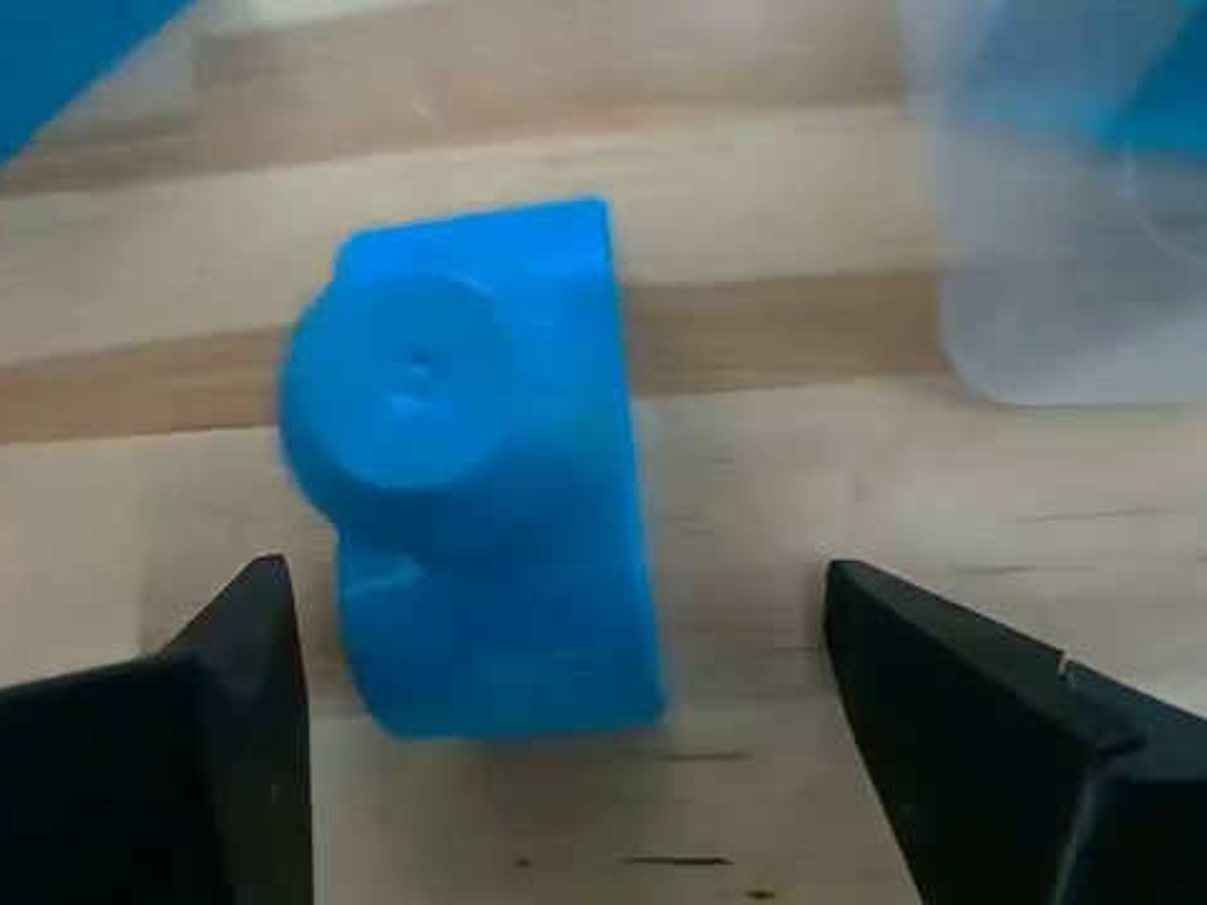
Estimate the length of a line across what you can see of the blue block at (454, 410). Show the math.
Physical span: about 5.9 cm
Endpoints: (433, 221), (492, 738)
Span in pixels = sqrt((492 - 433)^2 + (738 - 221)^2) = 520 px
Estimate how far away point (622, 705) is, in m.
0.090
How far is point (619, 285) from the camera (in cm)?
12.8
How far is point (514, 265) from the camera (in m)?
0.086
